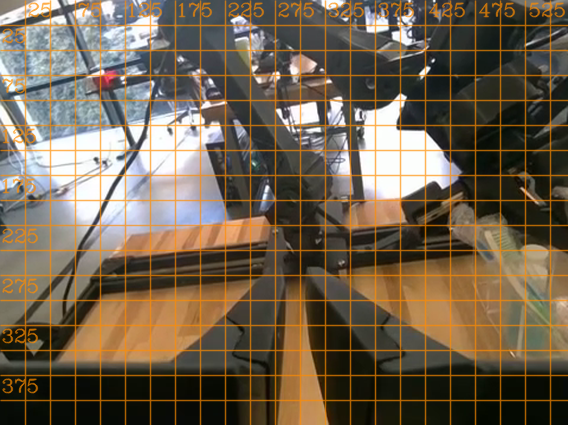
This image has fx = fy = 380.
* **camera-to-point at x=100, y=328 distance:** 56.5 cm
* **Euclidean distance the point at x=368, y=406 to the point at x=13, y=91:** 578.2 cm
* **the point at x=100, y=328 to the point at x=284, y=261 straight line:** 30.0 cm
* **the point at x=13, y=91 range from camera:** 451.7 cm
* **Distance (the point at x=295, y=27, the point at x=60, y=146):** 528.5 cm
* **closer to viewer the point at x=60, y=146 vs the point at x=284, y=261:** The point at x=284, y=261
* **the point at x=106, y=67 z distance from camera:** 400.4 cm
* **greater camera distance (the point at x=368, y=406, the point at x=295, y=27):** The point at x=295, y=27
